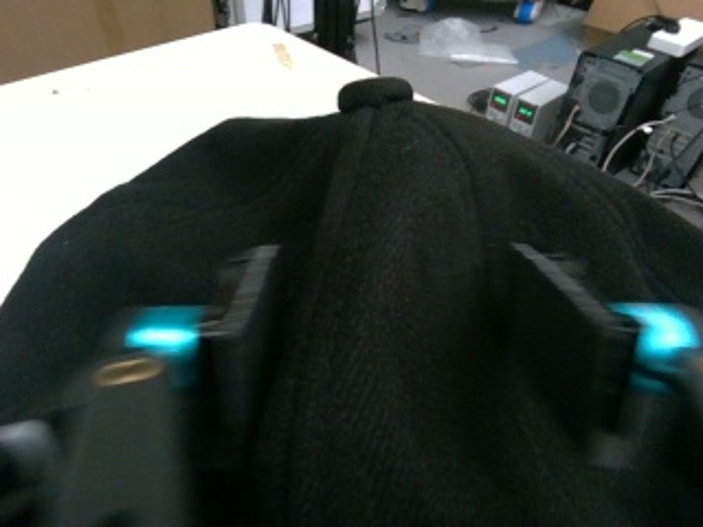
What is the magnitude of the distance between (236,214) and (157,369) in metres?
0.11

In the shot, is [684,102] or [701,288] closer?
[701,288]

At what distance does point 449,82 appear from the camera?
189.8 cm

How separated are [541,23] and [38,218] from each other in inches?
108.12

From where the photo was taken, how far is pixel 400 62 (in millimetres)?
2021

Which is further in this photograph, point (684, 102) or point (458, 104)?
point (458, 104)

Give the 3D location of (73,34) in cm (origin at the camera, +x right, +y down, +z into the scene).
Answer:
(-93.2, -77.0, 157.5)

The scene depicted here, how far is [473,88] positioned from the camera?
73.33 inches

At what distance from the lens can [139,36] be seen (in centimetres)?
168.4

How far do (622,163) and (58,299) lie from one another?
61.78 inches

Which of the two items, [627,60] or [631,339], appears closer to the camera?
[631,339]

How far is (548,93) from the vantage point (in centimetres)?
149.9

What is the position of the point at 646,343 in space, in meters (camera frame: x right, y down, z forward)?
(0.044, 0.012, 0.071)

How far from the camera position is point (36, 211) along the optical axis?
242 mm

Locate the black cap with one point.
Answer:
(396, 220)

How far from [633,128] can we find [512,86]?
15.42 inches

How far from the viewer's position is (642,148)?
137.3 centimetres

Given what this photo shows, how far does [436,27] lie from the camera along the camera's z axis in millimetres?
2203
